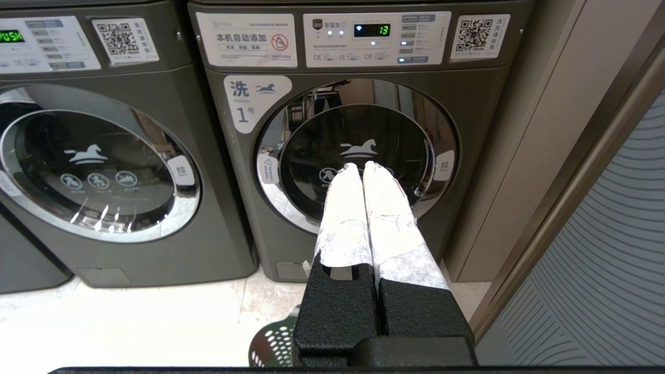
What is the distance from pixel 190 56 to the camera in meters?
0.745

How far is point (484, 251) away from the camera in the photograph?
46.35 inches

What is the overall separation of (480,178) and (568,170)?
56.9 centimetres

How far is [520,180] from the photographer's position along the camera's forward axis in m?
0.942

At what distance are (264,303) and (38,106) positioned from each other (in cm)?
89.6

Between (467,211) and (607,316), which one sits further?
(467,211)

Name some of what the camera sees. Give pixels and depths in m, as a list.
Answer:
- ribbed sliding door (613, 250): 0.427 m

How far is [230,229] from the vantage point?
112.9 cm

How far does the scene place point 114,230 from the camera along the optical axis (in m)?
1.064

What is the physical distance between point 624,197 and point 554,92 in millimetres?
439

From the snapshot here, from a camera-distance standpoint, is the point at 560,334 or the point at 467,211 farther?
the point at 467,211

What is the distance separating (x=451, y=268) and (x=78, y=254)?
4.360 ft

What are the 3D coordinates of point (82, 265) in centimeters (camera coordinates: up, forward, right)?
(-27.2, 119.4, -89.4)

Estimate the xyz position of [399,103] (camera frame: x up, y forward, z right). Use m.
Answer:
(0.195, 0.781, 0.149)

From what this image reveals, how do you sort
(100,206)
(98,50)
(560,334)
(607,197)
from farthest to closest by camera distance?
(100,206)
(98,50)
(560,334)
(607,197)

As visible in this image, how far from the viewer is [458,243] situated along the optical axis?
3.989 ft

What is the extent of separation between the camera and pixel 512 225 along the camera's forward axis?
1083mm

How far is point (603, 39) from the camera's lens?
672 millimetres
